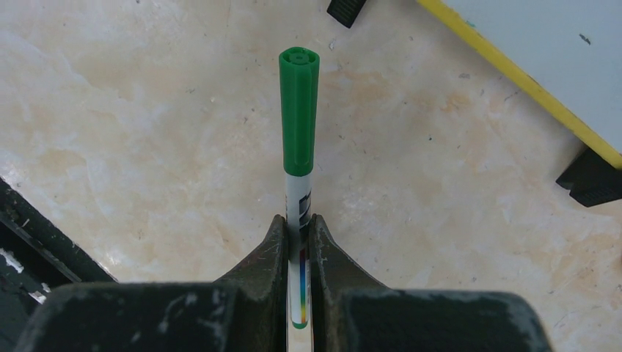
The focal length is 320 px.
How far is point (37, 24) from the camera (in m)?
0.15
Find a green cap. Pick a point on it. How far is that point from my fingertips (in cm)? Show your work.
Where the fingertips would meet: at (302, 222), depth ~ 14.9 cm
Green cap: at (298, 60), depth ~ 9.0 cm
Ahead = object depth - fingertip depth = 9.0 - 14.9 = -5.9 cm
Right of the fingertips ~ 0.0 cm
Down from the fingertips ~ -5.4 cm
Straight-line distance = sqrt(ahead**2 + right**2 + down**2) = sqrt((-5.9)**2 + 0.0**2 + (-5.4)**2) = 8.0 cm
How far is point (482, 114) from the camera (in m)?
0.17
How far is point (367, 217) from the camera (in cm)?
17.9
